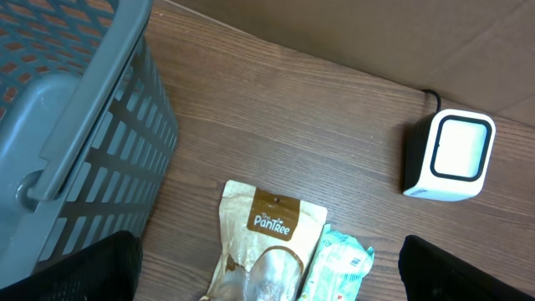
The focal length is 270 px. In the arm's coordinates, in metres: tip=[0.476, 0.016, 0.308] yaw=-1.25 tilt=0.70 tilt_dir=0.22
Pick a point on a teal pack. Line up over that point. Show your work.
Teal pack: pixel (343, 262)
Going straight down, the gripper lands at: (249, 226)
Offset right in the image ≈ 0.131 m
Offset up in the image ≈ -0.048 m
Image right, in the arm's axes = (cos(yaw), sin(yaw)) = (cos(-1.25), sin(-1.25)) = (0.315, -0.949)
Image up, in the arm's axes = (-sin(yaw), cos(yaw)) = (0.949, 0.315)
Move = offset right × image right + offset up × image up = 0.131 × (0.315, -0.949) + (-0.048) × (0.949, 0.315) = (-0.004, -0.139) m
New position = tip + move = (0.476, 0.016) + (-0.004, -0.139) = (0.472, -0.123) m
Distance to move = √((-0.004)² + (-0.139)²) = 0.139 m
Lined up to begin with (within 0.02 m)? 0.139 ≥ 0.02, so no
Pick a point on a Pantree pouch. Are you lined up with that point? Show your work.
Pantree pouch: pixel (272, 222)
Going straight down, the gripper lands at: (249, 226)
Offset right in the image ≈ 0.031 m
Offset up in the image ≈ 0.004 m
Image right, in the arm's axes = (cos(yaw), sin(yaw)) = (cos(-1.25), sin(-1.25)) = (0.315, -0.949)
Image up, in the arm's axes = (-sin(yaw), cos(yaw)) = (0.949, 0.315)
Move = offset right × image right + offset up × image up = 0.031 × (0.315, -0.949) + 0.004 × (0.949, 0.315) = (0.014, -0.028) m
New position = tip + move = (0.476, 0.016) + (0.014, -0.028) = (0.490, -0.012) m
Distance to move = √(0.014² + (-0.028)²) = 0.031 m
Lined up (within 0.02 m)? 0.031 ≥ 0.02, so no
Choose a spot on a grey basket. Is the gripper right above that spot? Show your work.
Grey basket: pixel (88, 121)
Going straight down, the gripper lands at: (249, 226)
Offset right in the image ≈ -0.094 m
Offset up in the image ≈ 0.060 m
Image right, in the arm's axes = (cos(yaw), sin(yaw)) = (cos(-1.25), sin(-1.25)) = (0.315, -0.949)
Image up, in the arm's axes = (-sin(yaw), cos(yaw)) = (0.949, 0.315)
Move = offset right × image right + offset up × image up = -0.094 × (0.315, -0.949) + 0.060 × (0.949, 0.315) = (0.027, 0.108) m
New position = tip + move = (0.476, 0.016) + (0.027, 0.108) = (0.503, 0.124) m
Distance to move = √(0.027² + 0.108²) = 0.111 m
Lined up (within 0.02 m)? 0.111 ≥ 0.02, so no
